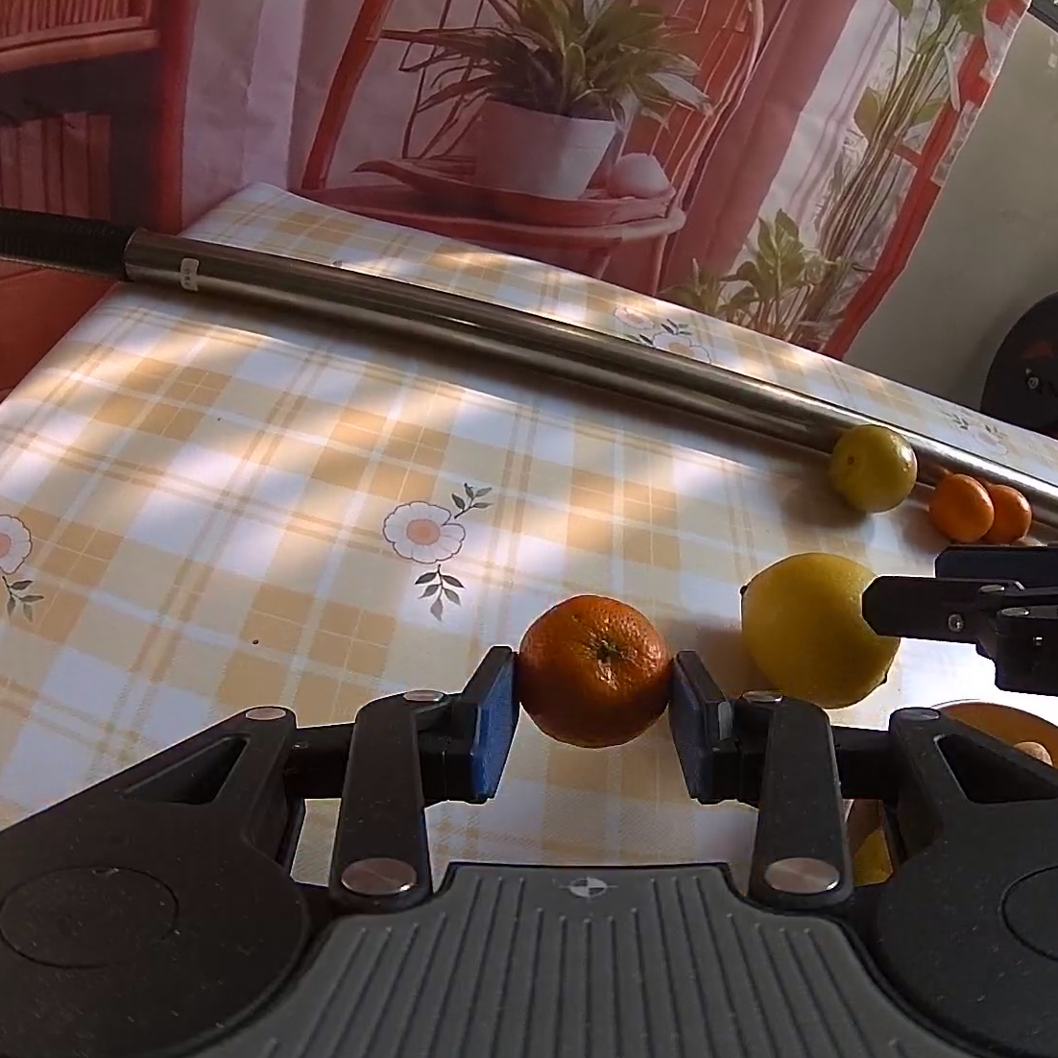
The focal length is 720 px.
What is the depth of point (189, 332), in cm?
31.2
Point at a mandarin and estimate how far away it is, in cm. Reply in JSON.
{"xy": [595, 668], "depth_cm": 14.0}
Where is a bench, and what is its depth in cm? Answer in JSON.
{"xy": [219, 517], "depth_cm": 24.2}
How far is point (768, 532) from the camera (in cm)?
33.4
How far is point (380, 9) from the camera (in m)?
0.435
